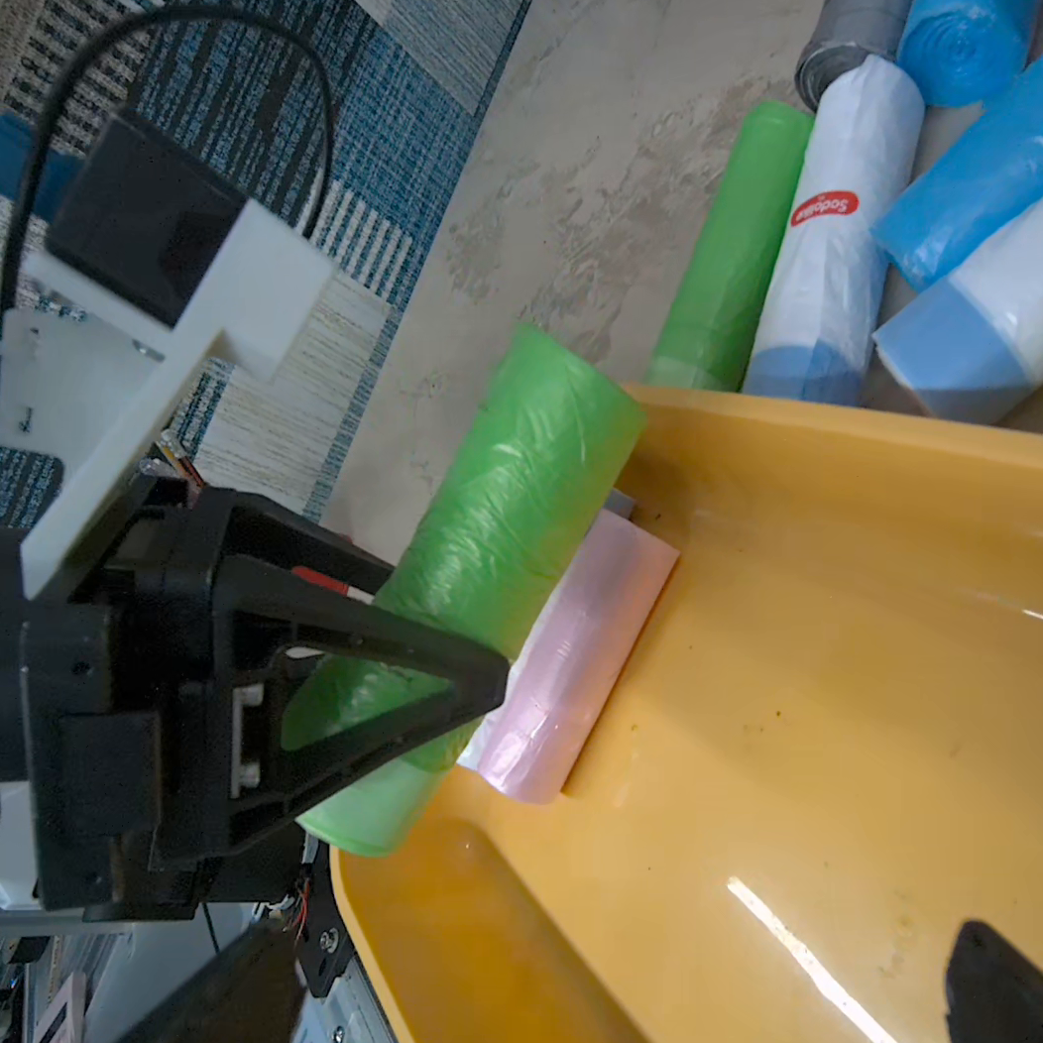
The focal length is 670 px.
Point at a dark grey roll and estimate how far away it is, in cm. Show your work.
Location: (861, 41)
Edge pixels: (814, 34), (894, 59)
Size in the image = √((894 - 814)² + (59 - 34)²) = 84 px
True size ≈ 3.8 cm
Distance = focal length × true size / size in the image = 670 × 3.8 / 84 = 30.3 cm
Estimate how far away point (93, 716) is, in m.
0.13
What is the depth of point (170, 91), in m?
0.57
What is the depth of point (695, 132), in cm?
41.8
